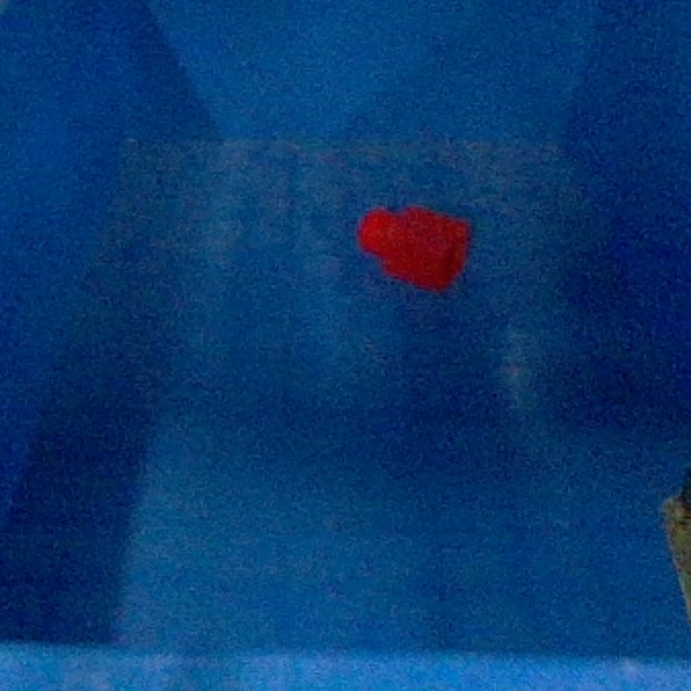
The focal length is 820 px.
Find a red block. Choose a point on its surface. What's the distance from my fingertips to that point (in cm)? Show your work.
Where the fingertips would meet: pixel (330, 476), depth: about 10.1 cm
Red block: pixel (415, 247), depth: about 45.6 cm
Ahead = object depth - fingertip depth = 45.6 - 10.1 = 35.5 cm
Right of the fingertips: about 7.8 cm
Down from the fingertips: about -4.7 cm
Total distance = sqrt(ahead^2 + right^2 + down^2) = sqrt(35.5^2 + 7.8^2 + (-4.7)^2) = 36.6 cm
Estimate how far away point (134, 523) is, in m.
0.358
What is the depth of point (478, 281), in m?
0.474
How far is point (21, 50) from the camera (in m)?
0.380
